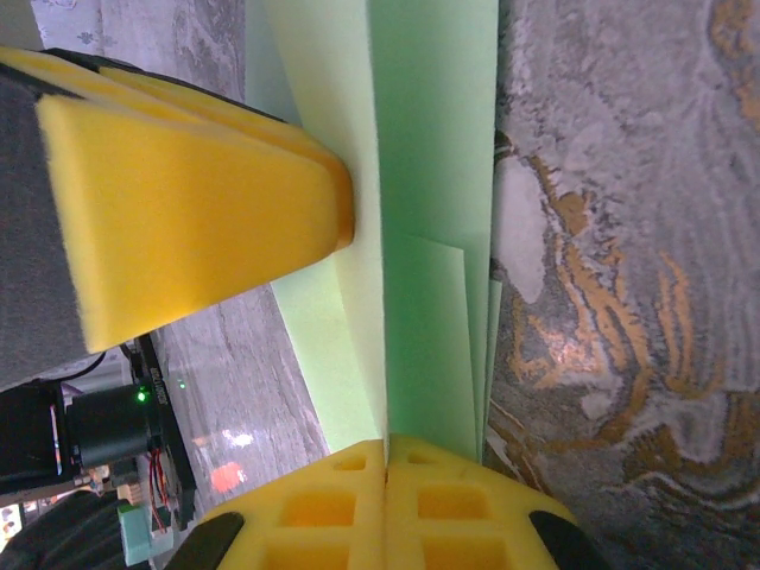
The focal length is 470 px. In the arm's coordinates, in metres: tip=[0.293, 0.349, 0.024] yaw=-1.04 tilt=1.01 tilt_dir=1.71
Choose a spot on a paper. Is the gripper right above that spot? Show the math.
Paper: at (434, 48)
Spot straight below the gripper: (416, 450)
Gap right in the image ≈ 0.014 m
Gap up in the image ≈ 0.075 m
Image right, in the arm's axes = (cos(yaw), sin(yaw)) = (cos(-1.04), sin(-1.04)) = (0.506, -0.862)
Image up, in the arm's axes = (-sin(yaw), cos(yaw)) = (0.862, 0.506)
Move = gap right × image right + gap up × image up = 0.014 × (0.506, -0.862) + 0.075 × (0.862, 0.506) = (0.072, 0.026) m
New position = tip + move = (0.293, 0.349) + (0.072, 0.026) = (0.365, 0.375) m
Length of the move = √(0.072² + 0.026²) = 0.077 m
Lined up (within 0.02 m)? 0.077 ≥ 0.02, so no
